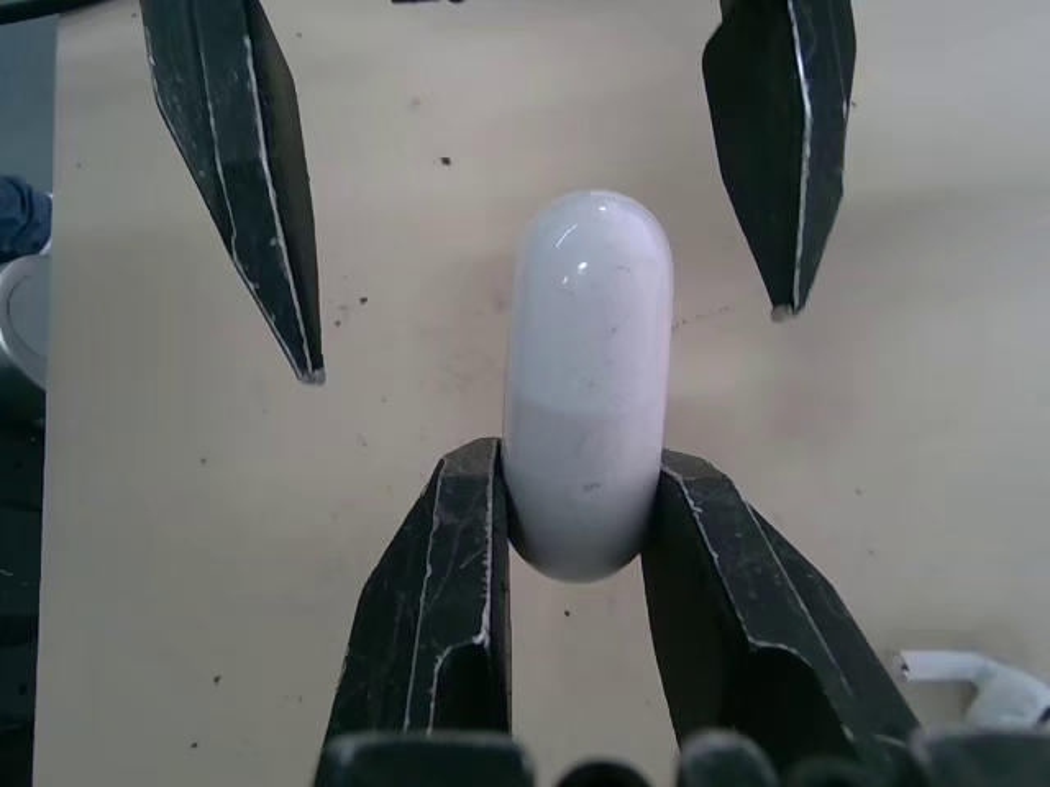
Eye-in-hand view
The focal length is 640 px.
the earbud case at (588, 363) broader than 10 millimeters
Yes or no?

yes

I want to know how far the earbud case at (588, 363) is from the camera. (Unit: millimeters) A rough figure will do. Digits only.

75

